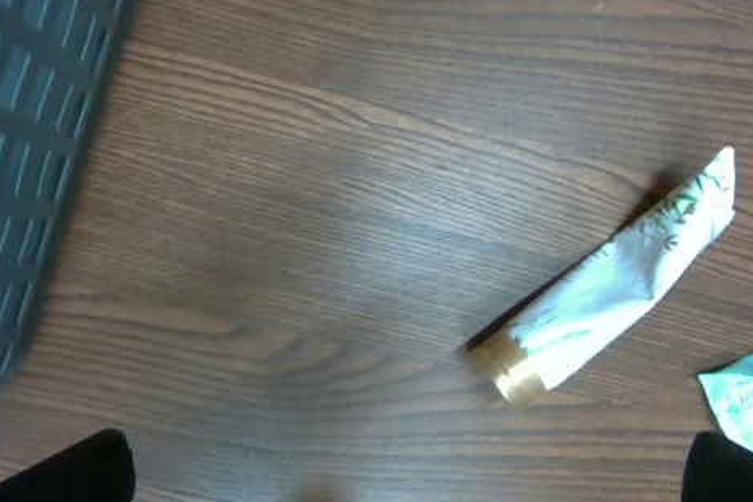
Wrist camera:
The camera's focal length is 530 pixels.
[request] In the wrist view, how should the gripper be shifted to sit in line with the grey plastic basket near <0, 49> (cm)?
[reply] left: 16.4 centimeters; up: 6.2 centimeters
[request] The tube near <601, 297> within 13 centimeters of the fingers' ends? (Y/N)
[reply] N
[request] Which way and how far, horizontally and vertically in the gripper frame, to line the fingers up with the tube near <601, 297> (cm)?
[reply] right: 12.9 centimeters; down: 8.9 centimeters
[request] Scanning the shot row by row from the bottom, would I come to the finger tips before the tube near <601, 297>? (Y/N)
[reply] Y
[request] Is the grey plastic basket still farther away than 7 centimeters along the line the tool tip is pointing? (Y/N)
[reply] Y
